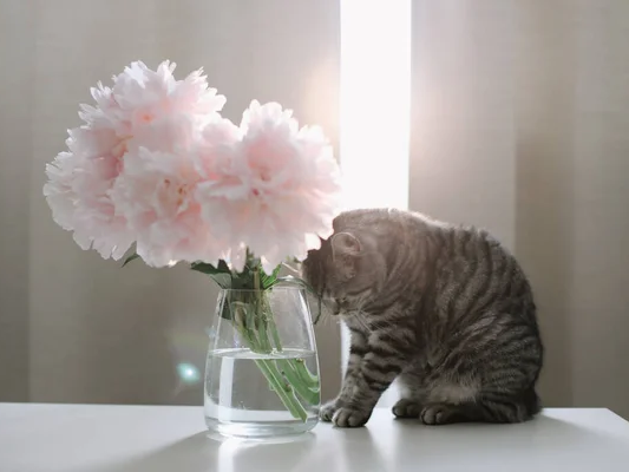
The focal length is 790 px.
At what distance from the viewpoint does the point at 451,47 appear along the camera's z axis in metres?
1.61

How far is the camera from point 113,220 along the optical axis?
818 millimetres

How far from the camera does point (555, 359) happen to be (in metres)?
1.61

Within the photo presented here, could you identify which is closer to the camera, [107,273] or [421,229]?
[421,229]

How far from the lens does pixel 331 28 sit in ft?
5.30

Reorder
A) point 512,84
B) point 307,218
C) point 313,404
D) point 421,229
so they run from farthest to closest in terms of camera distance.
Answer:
point 512,84 → point 421,229 → point 313,404 → point 307,218

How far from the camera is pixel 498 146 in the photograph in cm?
160

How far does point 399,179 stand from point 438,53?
0.87 feet

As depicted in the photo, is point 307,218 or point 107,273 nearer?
point 307,218

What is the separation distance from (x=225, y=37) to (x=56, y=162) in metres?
0.84

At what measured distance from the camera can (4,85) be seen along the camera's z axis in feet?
5.53

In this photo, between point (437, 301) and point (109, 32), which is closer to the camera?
point (437, 301)

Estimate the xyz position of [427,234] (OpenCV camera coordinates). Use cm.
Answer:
(17, 0, 119)

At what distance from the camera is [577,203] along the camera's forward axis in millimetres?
1607

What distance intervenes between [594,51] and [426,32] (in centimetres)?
34

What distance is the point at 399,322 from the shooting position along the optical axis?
1113 mm

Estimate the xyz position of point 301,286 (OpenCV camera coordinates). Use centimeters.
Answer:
(-2, 7, 103)

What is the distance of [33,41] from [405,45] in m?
0.79

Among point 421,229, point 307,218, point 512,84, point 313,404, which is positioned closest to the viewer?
point 307,218

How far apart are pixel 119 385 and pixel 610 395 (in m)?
1.01

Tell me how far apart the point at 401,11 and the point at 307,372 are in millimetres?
939

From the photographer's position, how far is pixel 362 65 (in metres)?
1.64

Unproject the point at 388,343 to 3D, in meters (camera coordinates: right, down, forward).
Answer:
(0.10, 0.15, 1.10)
